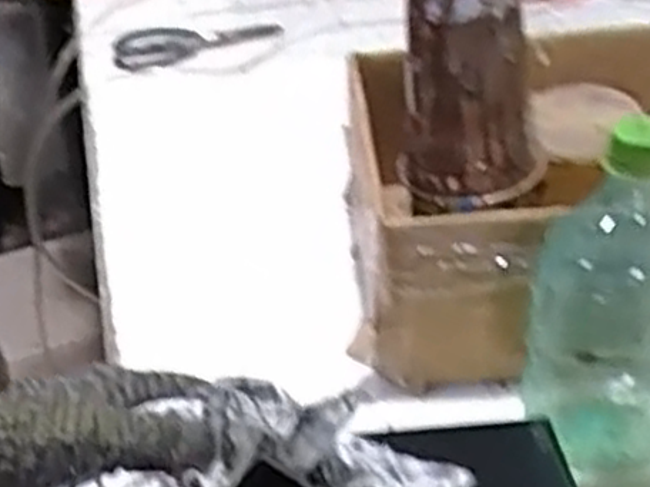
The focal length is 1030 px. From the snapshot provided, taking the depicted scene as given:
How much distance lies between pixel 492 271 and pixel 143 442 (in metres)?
0.264

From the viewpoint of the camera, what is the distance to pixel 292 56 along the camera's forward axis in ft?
3.659

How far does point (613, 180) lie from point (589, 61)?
1.121 ft

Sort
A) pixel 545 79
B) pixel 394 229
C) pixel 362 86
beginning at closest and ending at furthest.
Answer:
1. pixel 394 229
2. pixel 362 86
3. pixel 545 79

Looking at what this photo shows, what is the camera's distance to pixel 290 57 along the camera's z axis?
3.685 feet

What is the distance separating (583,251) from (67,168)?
229.4 centimetres

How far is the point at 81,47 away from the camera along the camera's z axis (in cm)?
127.5

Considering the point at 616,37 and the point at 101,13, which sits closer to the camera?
the point at 616,37

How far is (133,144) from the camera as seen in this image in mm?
1282

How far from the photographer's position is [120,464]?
0.498m

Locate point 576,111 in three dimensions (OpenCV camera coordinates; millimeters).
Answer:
(199, -104, 870)

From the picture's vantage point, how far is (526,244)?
646 mm

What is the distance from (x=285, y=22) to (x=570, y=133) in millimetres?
700

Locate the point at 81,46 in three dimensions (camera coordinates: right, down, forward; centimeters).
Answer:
(-30.1, -24.4, 127.5)

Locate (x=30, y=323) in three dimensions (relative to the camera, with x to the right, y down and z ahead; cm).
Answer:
(-59.3, 16.0, 202.5)

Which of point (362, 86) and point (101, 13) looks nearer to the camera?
point (362, 86)

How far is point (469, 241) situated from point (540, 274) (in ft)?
0.213

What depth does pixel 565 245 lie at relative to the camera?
60.5cm

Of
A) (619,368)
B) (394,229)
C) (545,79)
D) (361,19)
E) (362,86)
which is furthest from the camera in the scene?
(361,19)

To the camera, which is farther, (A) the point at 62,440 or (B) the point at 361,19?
(B) the point at 361,19

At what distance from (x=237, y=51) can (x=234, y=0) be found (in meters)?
0.232

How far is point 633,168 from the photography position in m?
0.561

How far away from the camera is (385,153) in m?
0.758
